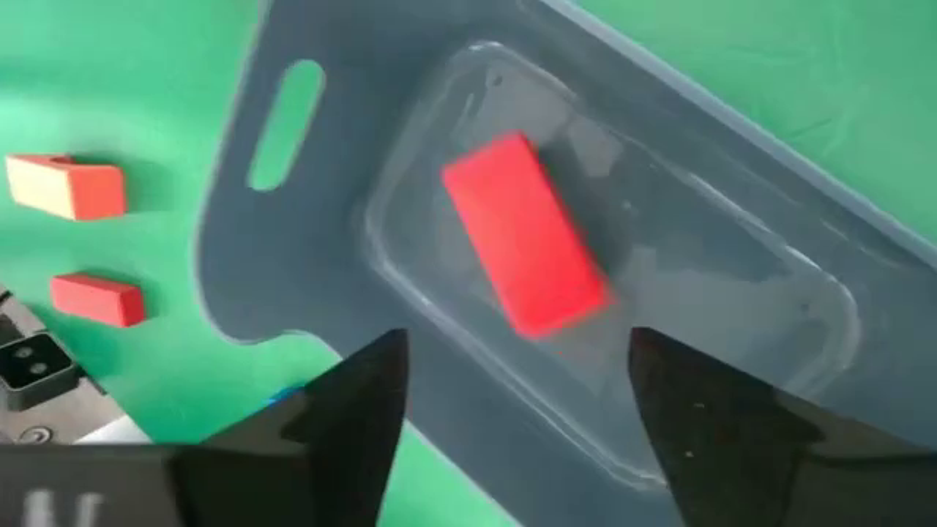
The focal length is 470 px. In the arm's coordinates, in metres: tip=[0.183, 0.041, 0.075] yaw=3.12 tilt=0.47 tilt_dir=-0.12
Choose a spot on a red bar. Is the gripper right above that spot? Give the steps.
Red bar: at (524, 253)
Spot straight below the gripper: (569, 282)
Gap right in the image ≈ -0.015 m
Gap up in the image ≈ 0.008 m
Image right, in the arm's axes = (cos(yaw), sin(yaw)) = (cos(3.12), sin(3.12)) = (-1.000, 0.022)
Image up, in the arm's axes = (-sin(yaw), cos(yaw)) = (-0.022, -1.000)
Move = gap right × image right + gap up × image up = -0.015 × (-1.000, 0.022) + 0.008 × (-0.022, -1.000) = (0.015, -0.008) m
New position = tip + move = (0.183, 0.041) + (0.015, -0.008) = (0.198, 0.033) m
Length of the move = √(0.015² + (-0.008)²) = 0.017 m
Lined up (within 0.02 m)? 0.017 < 0.02, so yes
